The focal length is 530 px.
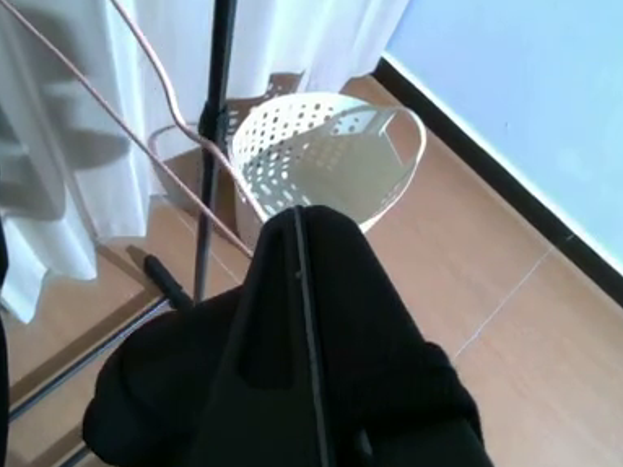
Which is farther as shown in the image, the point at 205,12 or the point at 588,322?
the point at 588,322

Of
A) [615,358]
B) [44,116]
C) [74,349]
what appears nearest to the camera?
[44,116]

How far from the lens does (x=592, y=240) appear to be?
5.177ft

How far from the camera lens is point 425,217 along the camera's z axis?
1.605 metres

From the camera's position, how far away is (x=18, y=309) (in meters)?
1.090

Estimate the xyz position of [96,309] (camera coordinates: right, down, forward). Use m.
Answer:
(-0.526, 0.186, 1.248)

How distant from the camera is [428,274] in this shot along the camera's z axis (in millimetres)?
1521

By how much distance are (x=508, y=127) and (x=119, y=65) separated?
1.142m

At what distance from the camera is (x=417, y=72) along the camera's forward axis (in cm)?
167.0

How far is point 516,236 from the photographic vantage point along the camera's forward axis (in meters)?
1.658

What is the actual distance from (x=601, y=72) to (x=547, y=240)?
54.7 centimetres

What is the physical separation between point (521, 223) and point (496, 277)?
22.2 cm

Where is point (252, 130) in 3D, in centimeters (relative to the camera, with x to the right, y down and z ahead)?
(-14.4, -24.7, 127.9)

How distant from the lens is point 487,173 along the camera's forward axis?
5.562ft

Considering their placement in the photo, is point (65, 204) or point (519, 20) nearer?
point (65, 204)

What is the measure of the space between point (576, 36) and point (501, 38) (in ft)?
0.605

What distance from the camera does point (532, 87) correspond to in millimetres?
1442

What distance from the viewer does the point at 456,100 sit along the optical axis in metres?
1.630

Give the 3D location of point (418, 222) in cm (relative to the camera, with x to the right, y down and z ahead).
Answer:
(31.0, -3.3, 159.4)

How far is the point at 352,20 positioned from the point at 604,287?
1058 mm

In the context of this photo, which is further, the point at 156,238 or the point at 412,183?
the point at 412,183

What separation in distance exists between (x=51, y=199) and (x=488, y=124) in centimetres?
122.9

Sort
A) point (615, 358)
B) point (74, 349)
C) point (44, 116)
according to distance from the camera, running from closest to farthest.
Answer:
point (44, 116) → point (74, 349) → point (615, 358)
